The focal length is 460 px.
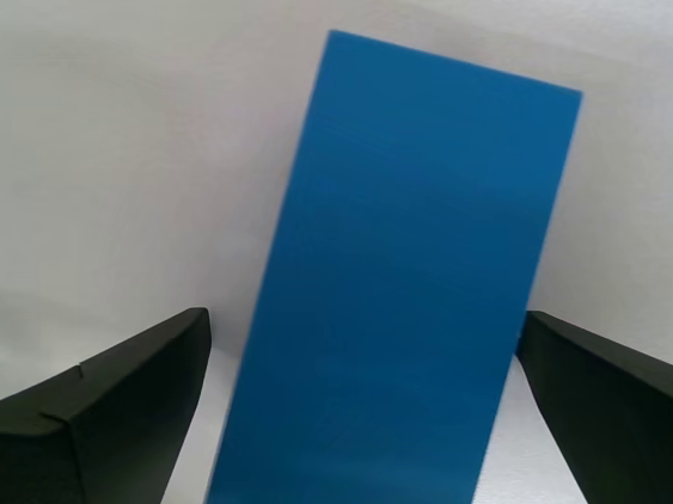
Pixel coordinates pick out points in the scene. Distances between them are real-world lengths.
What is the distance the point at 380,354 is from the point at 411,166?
0.034 metres

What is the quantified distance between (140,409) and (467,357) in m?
0.056

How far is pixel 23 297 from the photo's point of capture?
0.354 ft

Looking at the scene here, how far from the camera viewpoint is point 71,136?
0.106 m

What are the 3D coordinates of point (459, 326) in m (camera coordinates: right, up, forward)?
(0.022, -0.013, 0.083)

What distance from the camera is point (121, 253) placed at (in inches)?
4.21

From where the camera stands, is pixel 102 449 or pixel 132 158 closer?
pixel 102 449

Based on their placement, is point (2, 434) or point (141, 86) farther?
point (141, 86)

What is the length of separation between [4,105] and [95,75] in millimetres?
23

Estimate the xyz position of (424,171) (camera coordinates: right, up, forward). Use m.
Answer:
(0.016, 0.014, 0.082)

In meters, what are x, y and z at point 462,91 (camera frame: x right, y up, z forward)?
(0.022, 0.028, 0.081)

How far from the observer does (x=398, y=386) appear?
0.084 m

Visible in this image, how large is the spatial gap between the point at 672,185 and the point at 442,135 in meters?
0.061

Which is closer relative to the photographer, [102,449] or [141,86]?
[102,449]

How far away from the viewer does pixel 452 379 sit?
8.4 cm

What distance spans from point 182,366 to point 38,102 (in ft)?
0.236

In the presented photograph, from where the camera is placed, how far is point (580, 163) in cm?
10.4

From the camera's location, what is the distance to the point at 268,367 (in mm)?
83

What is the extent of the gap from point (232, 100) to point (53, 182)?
0.047 metres

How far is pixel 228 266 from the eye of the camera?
10.7 centimetres

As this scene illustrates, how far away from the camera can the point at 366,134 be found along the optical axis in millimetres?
81
